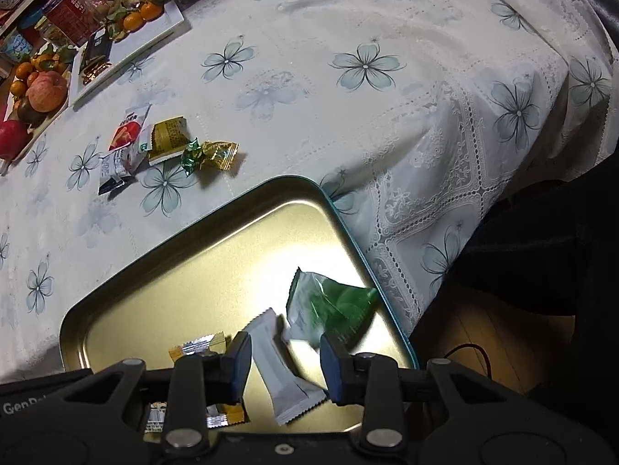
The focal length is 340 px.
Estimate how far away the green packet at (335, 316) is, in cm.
25.7
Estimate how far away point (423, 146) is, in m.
0.28
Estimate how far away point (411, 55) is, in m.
0.31
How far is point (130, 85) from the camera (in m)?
0.44
